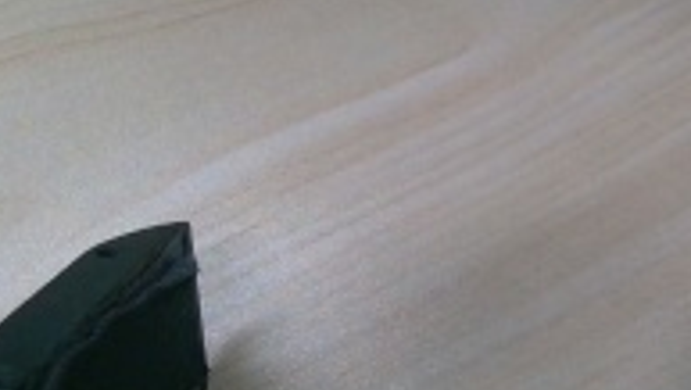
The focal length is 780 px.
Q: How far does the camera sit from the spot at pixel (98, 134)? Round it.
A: 5 inches or so.
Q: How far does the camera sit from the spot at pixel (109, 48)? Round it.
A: 5 inches or so.
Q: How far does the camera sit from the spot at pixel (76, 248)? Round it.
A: 5 inches or so.
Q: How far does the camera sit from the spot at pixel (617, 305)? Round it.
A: 4 inches or so.
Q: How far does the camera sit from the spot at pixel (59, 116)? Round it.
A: 5 inches or so.
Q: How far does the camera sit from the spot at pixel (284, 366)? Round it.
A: 4 inches or so.
